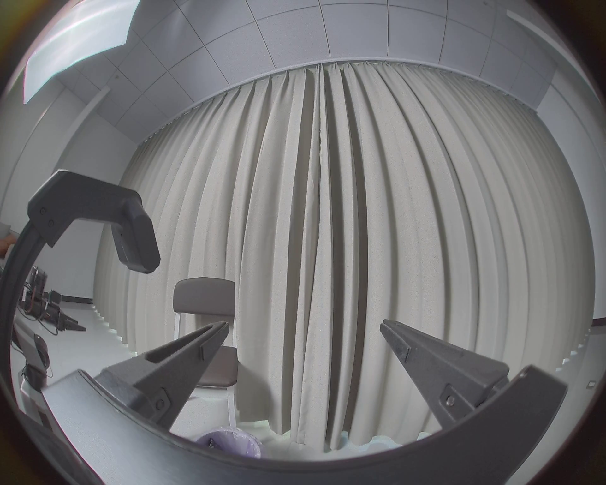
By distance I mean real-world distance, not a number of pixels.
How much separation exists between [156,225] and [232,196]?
2.311 ft

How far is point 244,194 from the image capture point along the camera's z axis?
89.9 centimetres

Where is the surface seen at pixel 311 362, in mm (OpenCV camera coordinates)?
(36, 460, 545)

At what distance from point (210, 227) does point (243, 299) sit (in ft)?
1.714

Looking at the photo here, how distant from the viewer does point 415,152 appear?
0.628m

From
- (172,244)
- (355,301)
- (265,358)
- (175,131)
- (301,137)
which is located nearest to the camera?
(355,301)

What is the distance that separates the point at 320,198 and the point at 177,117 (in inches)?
104.32

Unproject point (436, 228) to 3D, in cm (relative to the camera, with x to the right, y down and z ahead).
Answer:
(53.0, -5.9, 53.3)

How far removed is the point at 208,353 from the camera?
0.068 metres

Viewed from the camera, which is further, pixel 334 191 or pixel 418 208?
pixel 334 191

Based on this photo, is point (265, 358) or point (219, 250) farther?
point (219, 250)

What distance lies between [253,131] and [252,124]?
86 mm

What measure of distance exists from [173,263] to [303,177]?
0.954 metres

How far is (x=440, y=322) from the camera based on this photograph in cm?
45.7

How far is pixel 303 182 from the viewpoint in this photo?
778mm

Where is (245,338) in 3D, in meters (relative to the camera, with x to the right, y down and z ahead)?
(-0.263, 0.439, 0.665)

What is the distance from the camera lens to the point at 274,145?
3.007 feet

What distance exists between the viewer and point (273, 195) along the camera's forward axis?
84.9cm

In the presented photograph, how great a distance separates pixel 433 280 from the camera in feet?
1.672

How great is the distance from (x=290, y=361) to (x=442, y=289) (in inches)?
26.54

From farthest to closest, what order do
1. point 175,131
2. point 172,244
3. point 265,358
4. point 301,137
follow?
point 175,131 > point 172,244 > point 301,137 > point 265,358

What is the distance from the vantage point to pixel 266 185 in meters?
0.844

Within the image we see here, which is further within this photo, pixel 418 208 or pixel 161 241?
pixel 161 241
